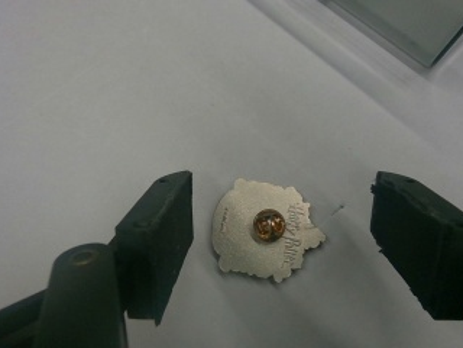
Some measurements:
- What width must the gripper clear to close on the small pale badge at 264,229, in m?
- Around 0.041 meters, I'd say.
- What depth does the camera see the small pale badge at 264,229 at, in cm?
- 11.1 centimeters or so.
